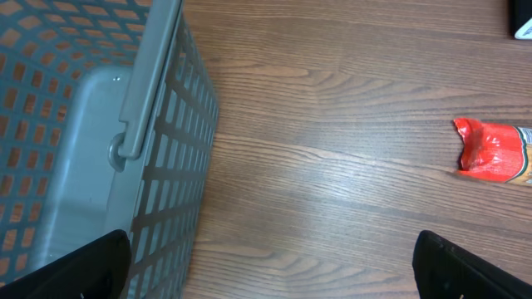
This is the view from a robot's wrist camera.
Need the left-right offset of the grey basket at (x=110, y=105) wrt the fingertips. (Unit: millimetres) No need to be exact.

260 left

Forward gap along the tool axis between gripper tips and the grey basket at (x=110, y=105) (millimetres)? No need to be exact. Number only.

359

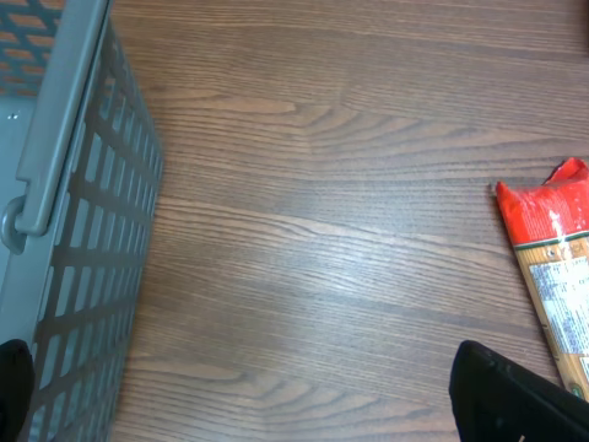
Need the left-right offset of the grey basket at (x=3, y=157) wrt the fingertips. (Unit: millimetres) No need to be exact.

260 left

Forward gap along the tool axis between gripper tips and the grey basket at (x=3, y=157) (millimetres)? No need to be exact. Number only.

358

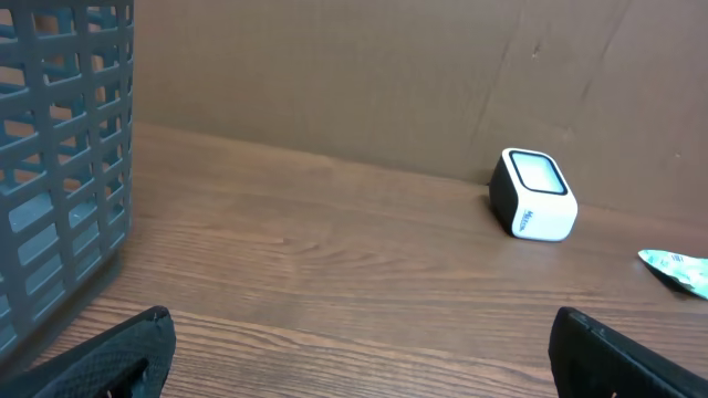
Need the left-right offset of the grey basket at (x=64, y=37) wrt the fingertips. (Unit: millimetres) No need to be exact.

149 left

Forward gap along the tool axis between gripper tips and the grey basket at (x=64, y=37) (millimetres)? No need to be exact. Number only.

130

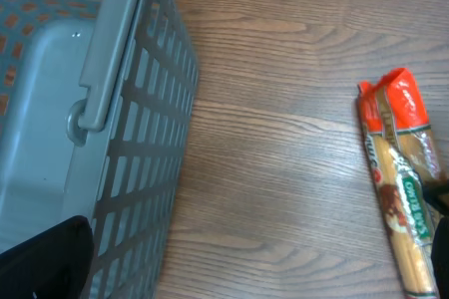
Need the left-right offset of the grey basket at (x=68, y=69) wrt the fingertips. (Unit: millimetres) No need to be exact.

260 left

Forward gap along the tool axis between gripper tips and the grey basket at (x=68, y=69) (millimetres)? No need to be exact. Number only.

357

